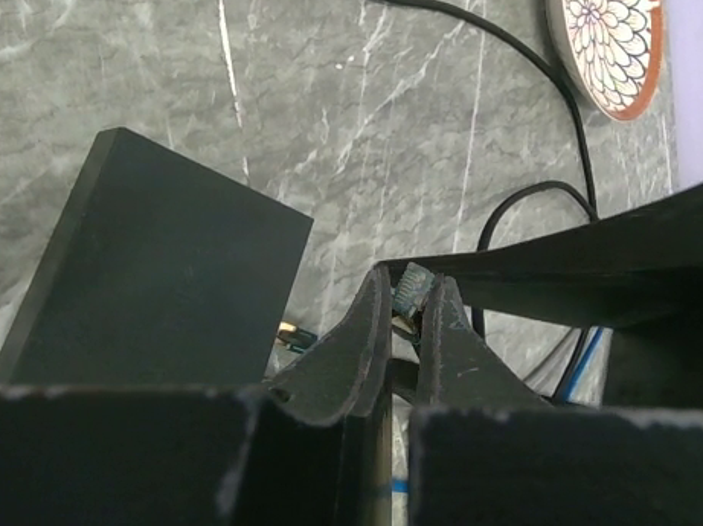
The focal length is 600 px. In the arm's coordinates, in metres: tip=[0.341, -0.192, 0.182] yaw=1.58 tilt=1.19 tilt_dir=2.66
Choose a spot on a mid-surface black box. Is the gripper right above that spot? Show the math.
Mid-surface black box: at (163, 279)
Going straight down, the gripper lands at: (163, 274)
Error right in the image ≈ 0.000 m
Error up in the image ≈ -0.002 m
Image right, in the arm's axes = (cos(yaw), sin(yaw)) = (cos(1.58), sin(1.58)) = (-0.009, 1.000)
Image up, in the arm's axes = (-sin(yaw), cos(yaw)) = (-1.000, -0.009)
Move = error right · image right + error up · image up = 0.000 · (-0.009, 1.000) + (-0.002) · (-1.000, -0.009) = (0.002, 0.000) m
Goal = tip + move = (0.341, -0.192) + (0.002, 0.000) = (0.343, -0.192) m
Length of the move = √(0.002² + 0.000²) = 0.002 m
Lined up (within 0.02 m)? 0.002 < 0.02, so yes
